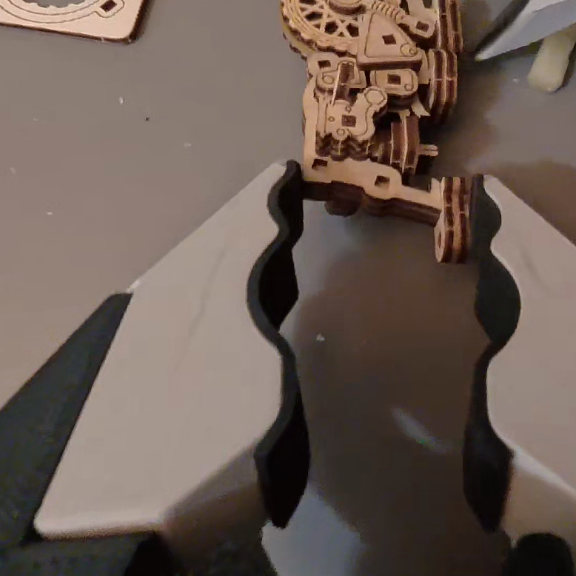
The real-world distance between the surface at x=45, y=494 and the surface at x=397, y=429 is approximately 3.7 in.
Looking at the surface at x=109, y=305 and the surface at x=45, y=494, what sits nearer the lens is the surface at x=45, y=494.
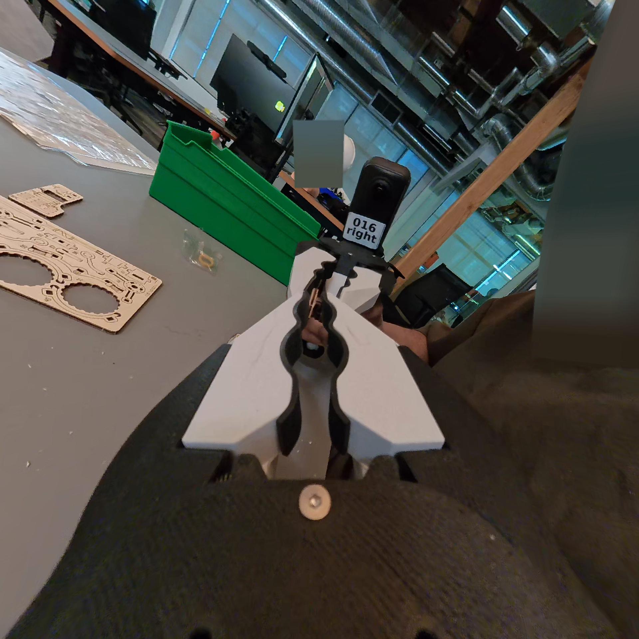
The real-world distance between the surface at x=40, y=540 and the surface at x=251, y=320 is approximately 9.2 in.
Looking at the surface at x=529, y=254 and the surface at x=263, y=150, what sits nearer the lens is the surface at x=263, y=150.
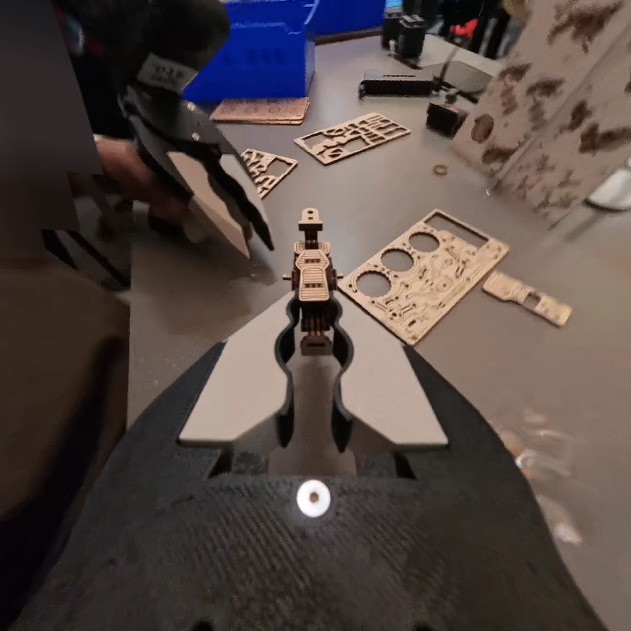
The real-world distance between the surface at x=517, y=242 and the surface at x=597, y=415 is approximately 7.0 in.
Looking at the surface at x=415, y=196 and the surface at x=517, y=242, what sits nearer the lens is the surface at x=517, y=242.
